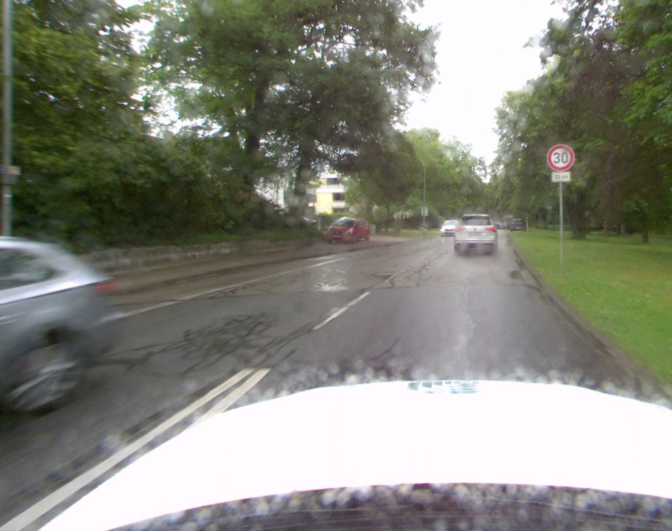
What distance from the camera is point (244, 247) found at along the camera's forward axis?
773 inches

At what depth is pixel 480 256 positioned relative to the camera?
53.0ft

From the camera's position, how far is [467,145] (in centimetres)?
7162

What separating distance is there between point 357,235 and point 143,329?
22.5 m

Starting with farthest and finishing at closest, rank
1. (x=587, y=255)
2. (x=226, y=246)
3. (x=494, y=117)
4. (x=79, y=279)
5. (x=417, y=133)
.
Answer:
1. (x=417, y=133)
2. (x=494, y=117)
3. (x=226, y=246)
4. (x=587, y=255)
5. (x=79, y=279)

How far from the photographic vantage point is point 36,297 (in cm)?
419

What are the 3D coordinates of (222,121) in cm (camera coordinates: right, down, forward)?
(-462, -609, 1999)

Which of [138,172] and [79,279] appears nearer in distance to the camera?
[79,279]

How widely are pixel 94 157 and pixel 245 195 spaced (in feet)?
24.1

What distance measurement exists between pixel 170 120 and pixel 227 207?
15.7 m

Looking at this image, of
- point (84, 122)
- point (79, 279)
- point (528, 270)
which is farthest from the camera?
point (84, 122)

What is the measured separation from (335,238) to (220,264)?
11.5 meters

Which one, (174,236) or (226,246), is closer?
(174,236)

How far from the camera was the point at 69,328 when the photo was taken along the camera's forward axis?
14.4 ft

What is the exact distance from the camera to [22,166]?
468 inches

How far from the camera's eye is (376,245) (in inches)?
1004

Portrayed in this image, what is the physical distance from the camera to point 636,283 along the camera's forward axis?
7293mm

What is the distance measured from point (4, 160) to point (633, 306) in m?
12.5

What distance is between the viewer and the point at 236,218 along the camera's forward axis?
65.4 feet

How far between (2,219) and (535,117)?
2858 centimetres

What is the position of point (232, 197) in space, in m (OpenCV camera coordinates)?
(-4.16, -2.94, 20.37)

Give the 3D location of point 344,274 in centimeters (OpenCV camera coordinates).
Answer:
(32, 21, 1211)

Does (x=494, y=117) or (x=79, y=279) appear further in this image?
(x=494, y=117)
